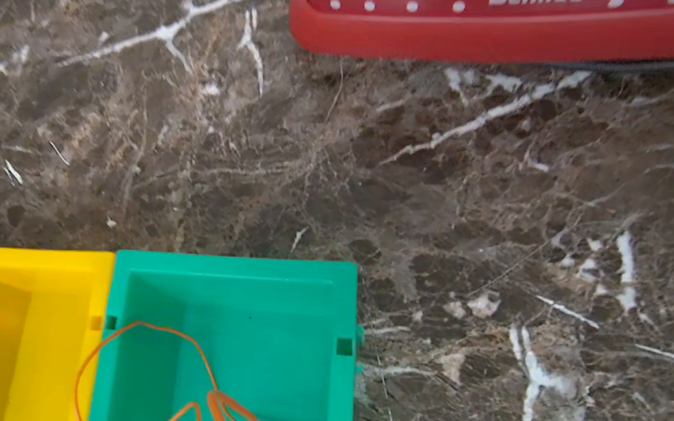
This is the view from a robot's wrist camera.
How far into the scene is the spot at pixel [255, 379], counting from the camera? The spot at pixel [255, 379] sits about 27.0 centimetres away.
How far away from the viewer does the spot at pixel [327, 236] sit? Around 30.2 centimetres.
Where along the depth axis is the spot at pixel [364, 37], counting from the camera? That's 31.4 centimetres.
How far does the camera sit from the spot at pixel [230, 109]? 33.8 centimetres or so.
